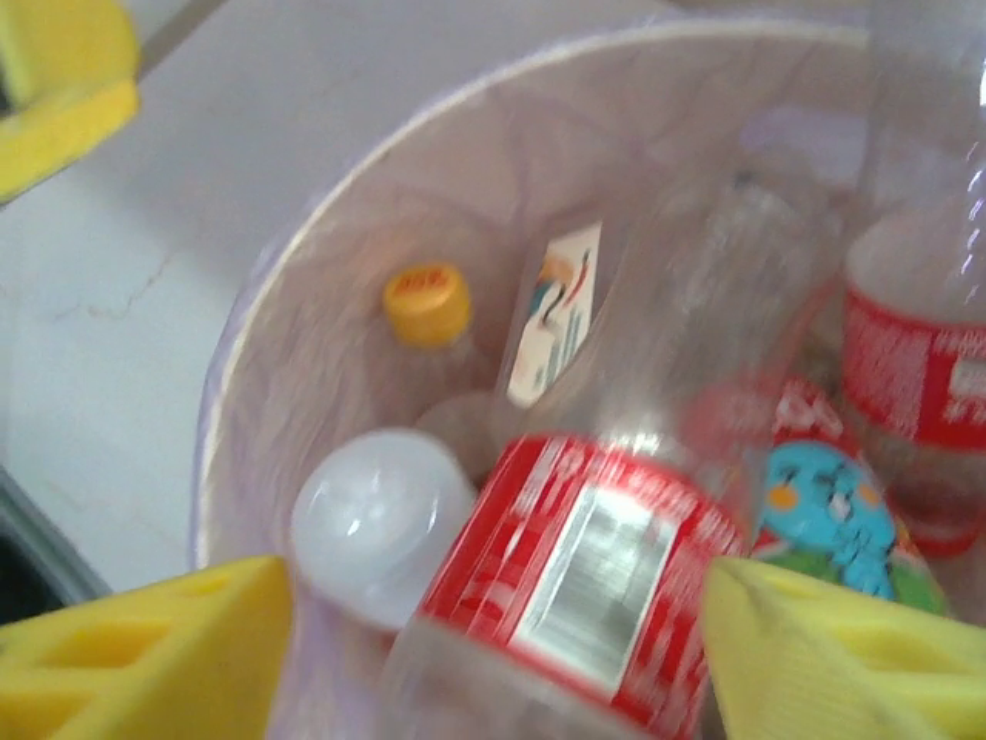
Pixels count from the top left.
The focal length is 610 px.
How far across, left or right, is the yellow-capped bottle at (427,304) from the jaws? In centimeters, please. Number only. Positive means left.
2.4

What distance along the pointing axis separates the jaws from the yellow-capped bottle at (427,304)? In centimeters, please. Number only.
12.6

